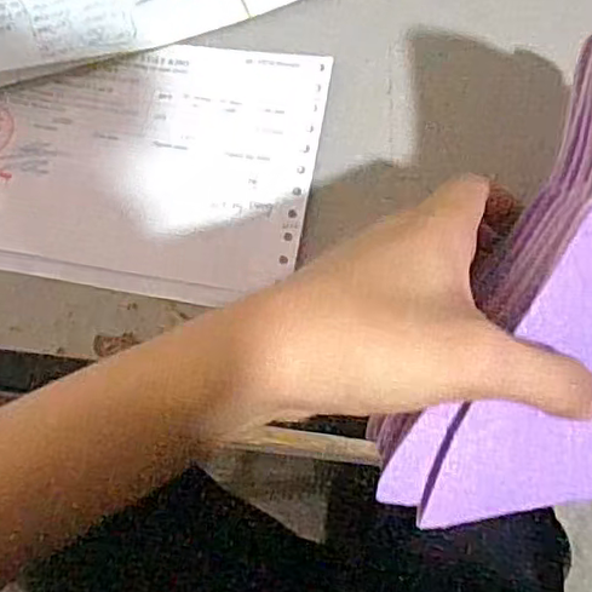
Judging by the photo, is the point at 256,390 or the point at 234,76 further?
the point at 234,76

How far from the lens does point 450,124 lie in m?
0.38

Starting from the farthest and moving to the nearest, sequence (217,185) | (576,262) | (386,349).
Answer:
(217,185), (576,262), (386,349)

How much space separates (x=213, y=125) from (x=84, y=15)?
10.6cm

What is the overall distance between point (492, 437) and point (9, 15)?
0.34 meters

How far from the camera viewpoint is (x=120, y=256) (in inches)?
14.40

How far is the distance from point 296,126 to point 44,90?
14.3cm

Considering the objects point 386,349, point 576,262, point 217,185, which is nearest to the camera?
point 386,349

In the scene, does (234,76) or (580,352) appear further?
(234,76)

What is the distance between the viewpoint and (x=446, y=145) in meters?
0.38

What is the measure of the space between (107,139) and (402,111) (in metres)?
0.16

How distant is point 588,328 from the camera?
0.26 m

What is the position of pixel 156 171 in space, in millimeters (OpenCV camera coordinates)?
(-75, -67, 380)

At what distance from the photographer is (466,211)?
27.6 centimetres

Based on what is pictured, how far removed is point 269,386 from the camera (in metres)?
0.23

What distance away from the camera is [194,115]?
388 mm

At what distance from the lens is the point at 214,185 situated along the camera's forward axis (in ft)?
1.23

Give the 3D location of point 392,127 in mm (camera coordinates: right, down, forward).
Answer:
(52, -91, 384)

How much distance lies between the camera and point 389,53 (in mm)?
394

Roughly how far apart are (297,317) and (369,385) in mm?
30

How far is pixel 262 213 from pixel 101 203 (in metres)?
0.09

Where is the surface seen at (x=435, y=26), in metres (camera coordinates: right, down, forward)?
(0.079, -0.154, 0.399)

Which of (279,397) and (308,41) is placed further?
(308,41)
